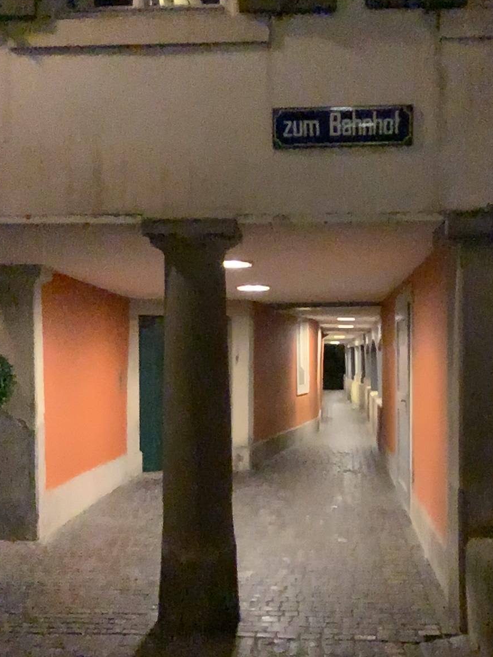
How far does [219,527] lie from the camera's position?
15.9 feet

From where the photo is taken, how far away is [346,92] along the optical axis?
4.85 m

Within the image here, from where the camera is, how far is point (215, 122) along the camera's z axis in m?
4.89

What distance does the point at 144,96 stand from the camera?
4954mm

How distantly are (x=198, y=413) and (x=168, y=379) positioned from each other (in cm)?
27

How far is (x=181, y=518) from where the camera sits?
4.87 metres

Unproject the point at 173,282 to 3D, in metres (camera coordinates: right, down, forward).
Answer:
(-0.40, -0.25, 4.98)

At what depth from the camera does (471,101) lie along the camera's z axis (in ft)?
15.7

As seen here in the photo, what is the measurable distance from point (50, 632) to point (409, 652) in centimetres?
186

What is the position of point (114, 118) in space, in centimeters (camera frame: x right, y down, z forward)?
(-71, -114, 496)

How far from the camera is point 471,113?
477 centimetres

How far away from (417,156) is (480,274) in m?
0.72

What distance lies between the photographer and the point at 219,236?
4969mm

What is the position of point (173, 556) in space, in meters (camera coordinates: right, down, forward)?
(-0.41, 1.26, 4.89)

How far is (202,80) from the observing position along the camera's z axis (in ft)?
16.1
